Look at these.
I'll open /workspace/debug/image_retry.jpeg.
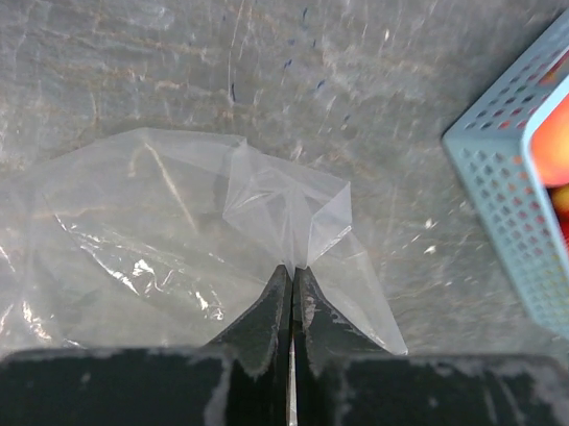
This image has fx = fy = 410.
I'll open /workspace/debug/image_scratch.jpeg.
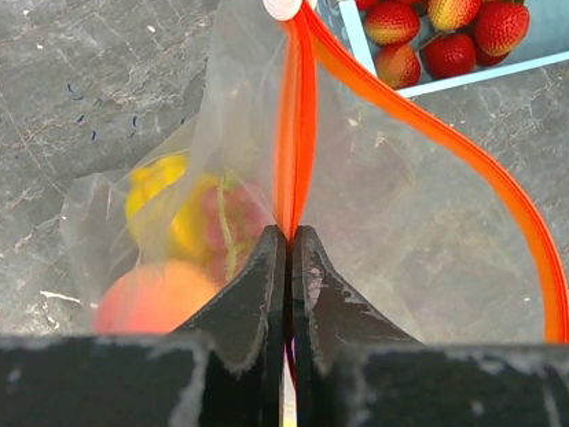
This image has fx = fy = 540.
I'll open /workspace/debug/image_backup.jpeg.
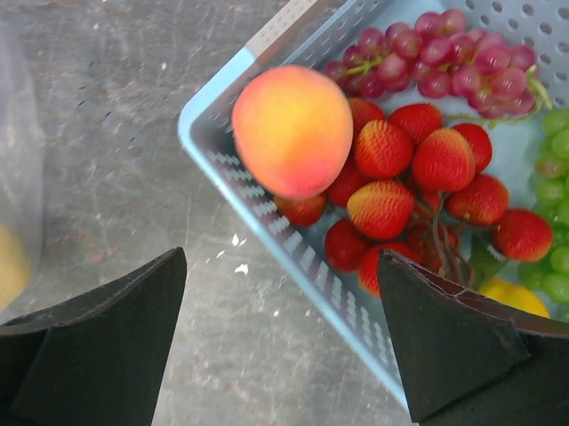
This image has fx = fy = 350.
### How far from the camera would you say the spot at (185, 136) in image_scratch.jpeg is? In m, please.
0.36

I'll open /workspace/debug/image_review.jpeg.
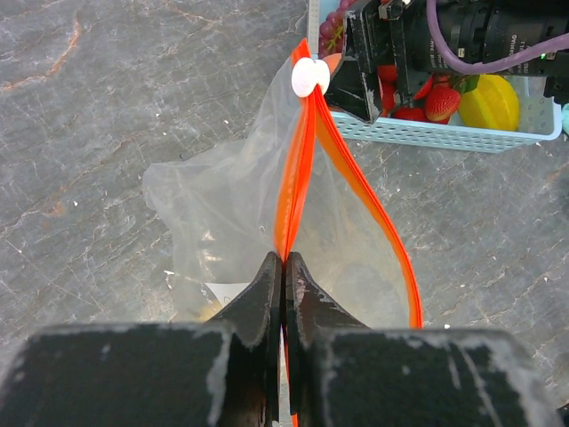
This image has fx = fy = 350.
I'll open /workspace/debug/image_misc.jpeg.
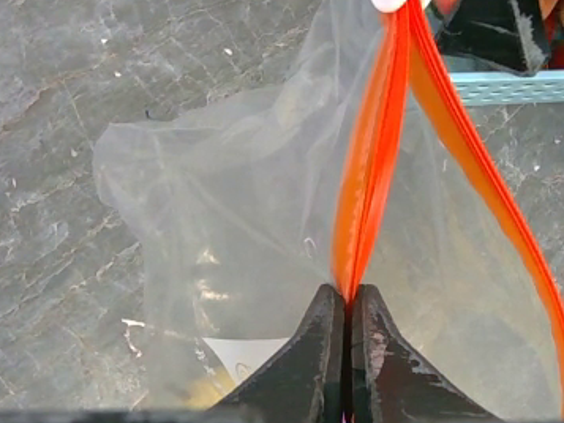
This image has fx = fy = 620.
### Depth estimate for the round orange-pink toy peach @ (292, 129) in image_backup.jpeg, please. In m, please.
0.19

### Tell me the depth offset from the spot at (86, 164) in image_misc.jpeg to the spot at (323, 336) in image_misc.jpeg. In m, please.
-0.30

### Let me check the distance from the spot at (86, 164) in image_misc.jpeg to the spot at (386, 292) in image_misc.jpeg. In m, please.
0.21

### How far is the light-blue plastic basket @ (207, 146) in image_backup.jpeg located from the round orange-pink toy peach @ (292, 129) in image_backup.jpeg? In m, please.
0.06

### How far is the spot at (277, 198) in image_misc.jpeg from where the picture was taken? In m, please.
0.42

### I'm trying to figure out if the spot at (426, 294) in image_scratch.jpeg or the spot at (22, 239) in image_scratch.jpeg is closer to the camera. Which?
spot at (22, 239) in image_scratch.jpeg

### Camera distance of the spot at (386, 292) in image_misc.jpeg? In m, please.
0.41

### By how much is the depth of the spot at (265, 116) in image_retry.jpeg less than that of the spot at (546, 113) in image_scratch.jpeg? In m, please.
0.17

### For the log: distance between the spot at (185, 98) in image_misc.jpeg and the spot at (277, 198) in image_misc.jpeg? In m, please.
0.09

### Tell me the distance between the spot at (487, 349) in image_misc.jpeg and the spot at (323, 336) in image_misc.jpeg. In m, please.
0.34

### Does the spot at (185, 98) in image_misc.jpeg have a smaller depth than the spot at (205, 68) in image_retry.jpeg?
no

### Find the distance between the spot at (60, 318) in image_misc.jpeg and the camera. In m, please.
0.39

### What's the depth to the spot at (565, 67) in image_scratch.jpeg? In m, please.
0.45

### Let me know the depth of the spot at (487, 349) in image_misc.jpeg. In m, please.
0.41

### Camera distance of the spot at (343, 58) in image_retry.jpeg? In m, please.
0.29

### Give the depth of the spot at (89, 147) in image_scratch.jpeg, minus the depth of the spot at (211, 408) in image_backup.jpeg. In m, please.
0.05

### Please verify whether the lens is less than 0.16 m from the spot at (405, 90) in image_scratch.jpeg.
no

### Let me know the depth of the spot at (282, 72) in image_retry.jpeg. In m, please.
0.27

